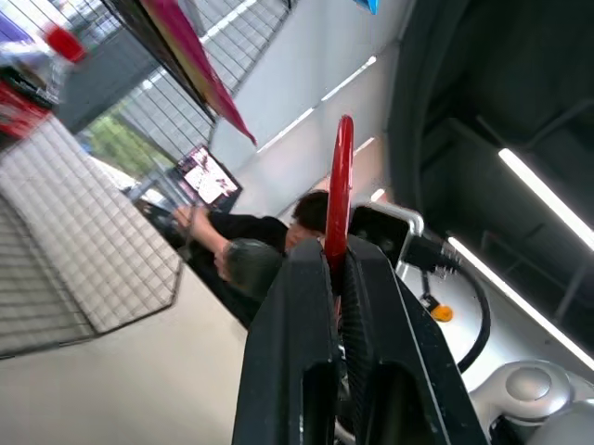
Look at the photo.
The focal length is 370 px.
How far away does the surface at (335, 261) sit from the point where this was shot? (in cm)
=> 8.6 centimeters
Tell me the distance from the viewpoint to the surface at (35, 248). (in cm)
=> 35.7 centimeters
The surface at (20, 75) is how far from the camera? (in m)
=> 0.286 meters
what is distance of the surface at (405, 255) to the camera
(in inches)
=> 8.7 inches
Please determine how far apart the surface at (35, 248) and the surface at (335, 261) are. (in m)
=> 0.379 meters
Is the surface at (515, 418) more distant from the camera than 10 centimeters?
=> Yes
